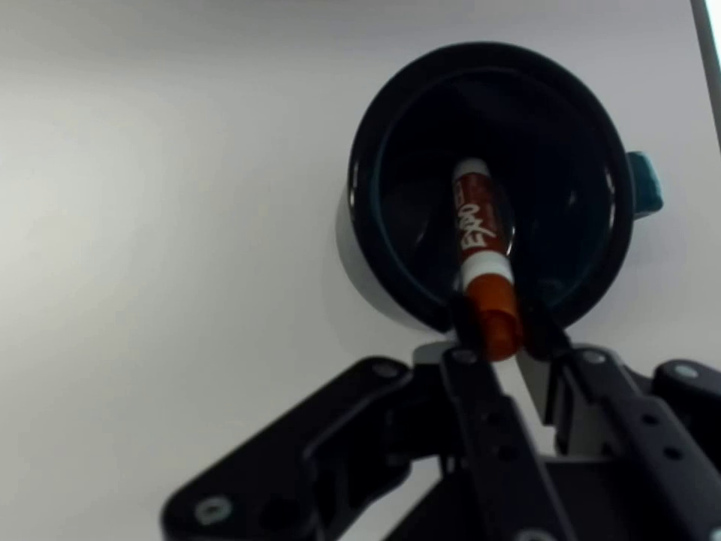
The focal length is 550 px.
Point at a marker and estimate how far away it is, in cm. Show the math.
Position in the image: (478, 218)
Endpoints: (461, 263), (506, 256)
Size in pixels = sqrt((506 - 461)**2 + (263 - 256)**2) = 46 px
True size ~ 1.5 cm
Depth = focal length * true size / size in pixels = 550 * 1.5 / 46 = 17.9 cm
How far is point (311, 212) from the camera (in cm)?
26.5
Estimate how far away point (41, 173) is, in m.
0.243
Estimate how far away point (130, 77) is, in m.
0.254
